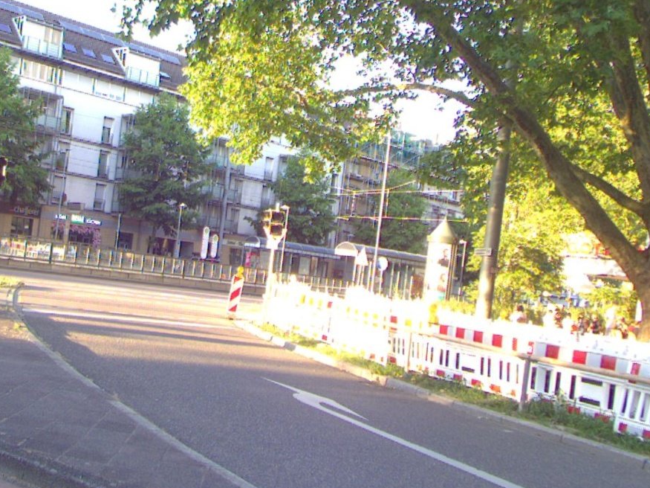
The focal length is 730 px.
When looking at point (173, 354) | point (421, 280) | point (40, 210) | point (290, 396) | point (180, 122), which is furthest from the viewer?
point (180, 122)

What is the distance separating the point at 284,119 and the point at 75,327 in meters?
9.44

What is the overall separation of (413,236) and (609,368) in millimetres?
69372

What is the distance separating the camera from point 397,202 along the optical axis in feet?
258

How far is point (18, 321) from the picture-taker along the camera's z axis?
37.8ft

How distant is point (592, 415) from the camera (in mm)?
10424

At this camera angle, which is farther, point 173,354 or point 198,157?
point 198,157

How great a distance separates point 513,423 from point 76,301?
12441 millimetres

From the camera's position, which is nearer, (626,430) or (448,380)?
(626,430)

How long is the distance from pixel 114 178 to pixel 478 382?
176ft

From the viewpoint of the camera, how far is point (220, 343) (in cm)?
1443

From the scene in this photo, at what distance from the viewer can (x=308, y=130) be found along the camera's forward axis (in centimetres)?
2447

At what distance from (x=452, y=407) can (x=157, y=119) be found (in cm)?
5231

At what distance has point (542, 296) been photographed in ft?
104

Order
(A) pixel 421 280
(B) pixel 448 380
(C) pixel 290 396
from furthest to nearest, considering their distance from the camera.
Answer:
1. (A) pixel 421 280
2. (B) pixel 448 380
3. (C) pixel 290 396

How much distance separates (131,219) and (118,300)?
4102 cm

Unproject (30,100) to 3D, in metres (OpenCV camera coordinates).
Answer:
(-23.42, -11.07, 55.46)

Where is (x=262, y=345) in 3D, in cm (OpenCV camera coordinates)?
(-134, 206, 1546)

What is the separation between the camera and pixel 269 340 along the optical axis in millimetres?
16864

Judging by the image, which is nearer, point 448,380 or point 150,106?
point 448,380

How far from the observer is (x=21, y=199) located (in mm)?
48595

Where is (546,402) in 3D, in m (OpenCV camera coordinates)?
(3.01, 2.14, 10.97)

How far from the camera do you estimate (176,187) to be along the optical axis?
56.1 m
